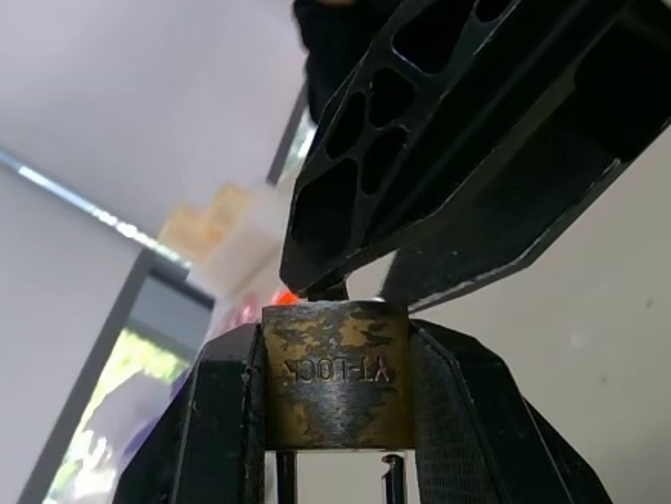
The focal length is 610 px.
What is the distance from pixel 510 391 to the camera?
0.242 feet

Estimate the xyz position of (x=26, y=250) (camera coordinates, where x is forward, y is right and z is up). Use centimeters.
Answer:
(85.1, -45.4, 0.3)

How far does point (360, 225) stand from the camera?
0.09 m

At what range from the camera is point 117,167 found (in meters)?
1.02

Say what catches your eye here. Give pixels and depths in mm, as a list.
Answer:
- brass padlock (334, 376): 97 mm

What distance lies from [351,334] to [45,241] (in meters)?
0.89

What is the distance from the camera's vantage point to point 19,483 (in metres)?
0.67

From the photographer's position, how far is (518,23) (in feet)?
0.23

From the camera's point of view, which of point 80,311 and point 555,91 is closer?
point 555,91

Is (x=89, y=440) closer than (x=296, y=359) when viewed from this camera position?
No

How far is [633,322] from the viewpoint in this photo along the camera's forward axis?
230 mm

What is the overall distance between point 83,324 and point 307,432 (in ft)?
2.74

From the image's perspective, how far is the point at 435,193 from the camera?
0.08m

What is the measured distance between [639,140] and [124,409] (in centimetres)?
43.5

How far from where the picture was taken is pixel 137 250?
0.97 metres

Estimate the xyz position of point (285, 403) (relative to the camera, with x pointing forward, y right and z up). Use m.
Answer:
(0.094, -0.008, -0.024)
